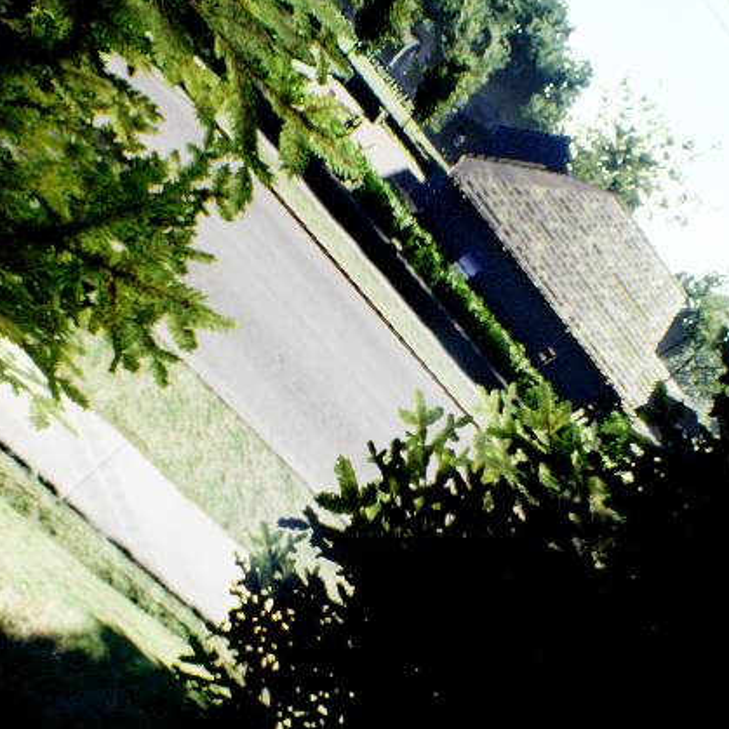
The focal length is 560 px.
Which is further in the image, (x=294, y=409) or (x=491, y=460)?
(x=294, y=409)

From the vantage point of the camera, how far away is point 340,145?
290cm

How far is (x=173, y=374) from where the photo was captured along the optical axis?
7.68 meters

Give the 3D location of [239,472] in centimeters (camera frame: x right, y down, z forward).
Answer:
(-170, 147, 742)

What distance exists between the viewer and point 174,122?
13.7m

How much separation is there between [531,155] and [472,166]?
30576mm

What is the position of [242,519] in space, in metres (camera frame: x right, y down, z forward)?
(-1.55, 1.98, 6.89)

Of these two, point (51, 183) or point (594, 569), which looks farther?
point (594, 569)

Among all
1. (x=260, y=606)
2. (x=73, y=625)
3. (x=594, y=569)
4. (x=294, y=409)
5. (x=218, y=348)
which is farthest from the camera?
(x=294, y=409)

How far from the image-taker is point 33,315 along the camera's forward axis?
5.68 feet

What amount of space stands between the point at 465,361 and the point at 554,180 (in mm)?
15963

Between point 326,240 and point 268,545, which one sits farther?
point 326,240

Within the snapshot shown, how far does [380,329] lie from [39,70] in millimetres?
13455

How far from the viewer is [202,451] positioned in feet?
23.4

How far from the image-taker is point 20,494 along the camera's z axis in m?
4.99

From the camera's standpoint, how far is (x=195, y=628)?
5.36 meters

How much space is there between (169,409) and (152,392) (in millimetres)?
305

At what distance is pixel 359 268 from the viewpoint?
57.8 ft

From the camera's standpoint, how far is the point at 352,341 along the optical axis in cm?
1377

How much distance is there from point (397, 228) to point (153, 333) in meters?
13.2

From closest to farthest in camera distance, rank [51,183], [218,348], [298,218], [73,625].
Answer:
1. [51,183]
2. [73,625]
3. [218,348]
4. [298,218]

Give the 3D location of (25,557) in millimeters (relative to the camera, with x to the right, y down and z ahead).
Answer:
(-2497, 1421, 3933)

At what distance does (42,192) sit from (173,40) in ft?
3.94
